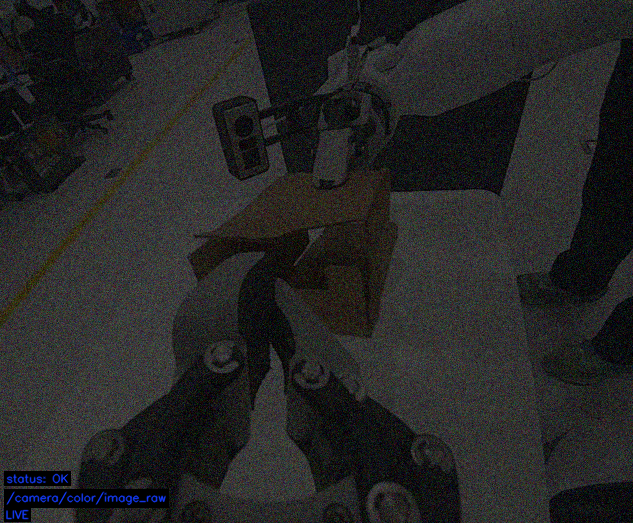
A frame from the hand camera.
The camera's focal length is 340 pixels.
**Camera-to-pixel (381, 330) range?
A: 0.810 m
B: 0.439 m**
B: 0.439 m

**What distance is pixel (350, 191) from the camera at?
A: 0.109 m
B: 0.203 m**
B: 0.203 m

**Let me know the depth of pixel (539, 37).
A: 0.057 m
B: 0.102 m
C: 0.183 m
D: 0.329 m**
D: 0.329 m

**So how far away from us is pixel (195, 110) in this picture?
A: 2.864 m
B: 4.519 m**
A: 2.864 m

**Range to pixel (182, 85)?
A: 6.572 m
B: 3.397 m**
B: 3.397 m

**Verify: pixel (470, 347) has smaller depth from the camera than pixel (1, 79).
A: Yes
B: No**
A: Yes

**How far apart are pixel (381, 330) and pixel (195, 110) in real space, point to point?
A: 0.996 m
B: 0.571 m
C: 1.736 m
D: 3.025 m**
D: 3.025 m

